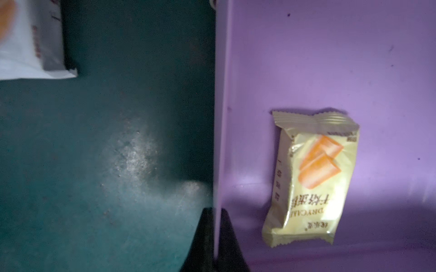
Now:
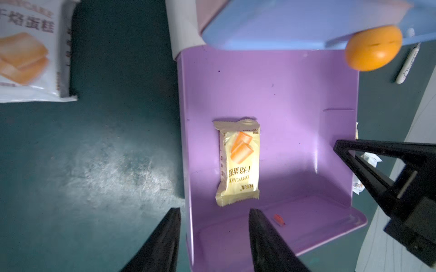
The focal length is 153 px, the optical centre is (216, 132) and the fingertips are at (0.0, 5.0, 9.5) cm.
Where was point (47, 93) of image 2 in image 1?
[25, 63]
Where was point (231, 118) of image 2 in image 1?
[304, 109]
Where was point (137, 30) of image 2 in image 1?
out of view
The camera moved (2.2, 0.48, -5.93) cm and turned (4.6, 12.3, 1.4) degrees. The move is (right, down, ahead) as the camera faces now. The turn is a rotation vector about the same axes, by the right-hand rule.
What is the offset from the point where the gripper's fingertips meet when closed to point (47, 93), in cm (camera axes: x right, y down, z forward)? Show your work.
Match in image 1: (25, 63)
Lens distortion: small
Corrected for the turn = (25, 63) rotated by (-4.6, -12.3, -1.4) degrees = (-82, 60)
Parallax in x = -82 - 47 = -129 px
Pixels from centre = -82 - 216 = -298 px
Depth = (focal length * move right - pixels from centre * move ahead) / parallax = (153 * 2.2 - (-298) * (-5.93)) / (-129) = (336.6 - 1767.14) / (-129) = -1430.54 / (-129) = 11.1 cm
Right of the camera = (x - centre x) * depth / focal length = (47 - 216) * 11.1 / 153 = -12.3 cm
Down from the camera = (y - centre y) * depth / focal length = (93 - 132) * 11.1 / 153 = -2.8 cm
Offset = (right, down, depth) - fingertips = (-12.3, -2.8, 11.1) - (0.0, 5.0, 9.5) = (-12.3, -7.8, 1.6) cm
Between the fingers? no
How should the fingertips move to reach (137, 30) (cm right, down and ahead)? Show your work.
Match in image 1: out of view, so can't triangulate
Depth by eye ~ 13.5 cm
Right of the camera ~ -7.0 cm
Down from the camera ~ -8.6 cm
Offset = (right, down, depth) - fingertips = (-7.0, -8.6, 13.5) - (0.0, 5.0, 9.5) = (-7.0, -13.6, 4.0) cm
Between the fingers? no
